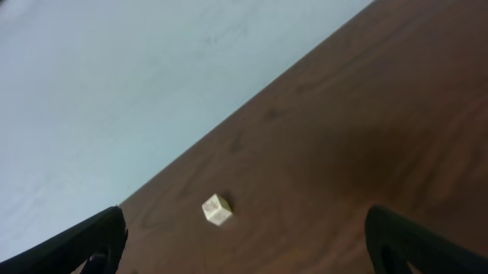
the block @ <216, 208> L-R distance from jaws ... left 0.04 m
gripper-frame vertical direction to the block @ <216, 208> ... down
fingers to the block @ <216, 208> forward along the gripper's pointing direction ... 0.22 m
